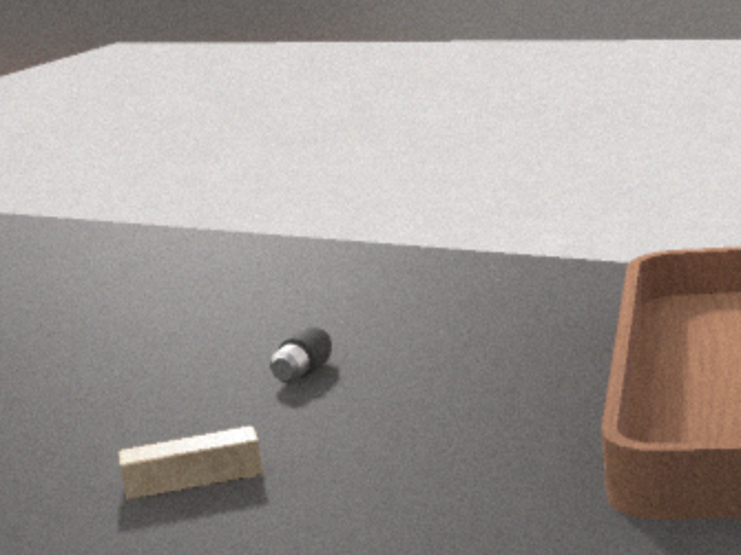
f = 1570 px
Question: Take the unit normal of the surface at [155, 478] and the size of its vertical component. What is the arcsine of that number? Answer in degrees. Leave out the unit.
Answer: 0

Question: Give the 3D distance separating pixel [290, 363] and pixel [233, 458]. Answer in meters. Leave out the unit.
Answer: 0.10

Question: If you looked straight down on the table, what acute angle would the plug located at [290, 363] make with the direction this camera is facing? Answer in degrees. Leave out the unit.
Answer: 28

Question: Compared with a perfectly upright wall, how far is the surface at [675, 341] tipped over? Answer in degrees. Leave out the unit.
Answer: 90

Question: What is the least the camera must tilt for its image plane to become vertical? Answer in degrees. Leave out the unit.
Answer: 17

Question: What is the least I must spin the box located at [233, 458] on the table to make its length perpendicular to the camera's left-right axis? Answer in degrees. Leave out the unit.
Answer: 81

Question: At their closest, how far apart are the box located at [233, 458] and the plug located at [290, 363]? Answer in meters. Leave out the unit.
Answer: 0.08

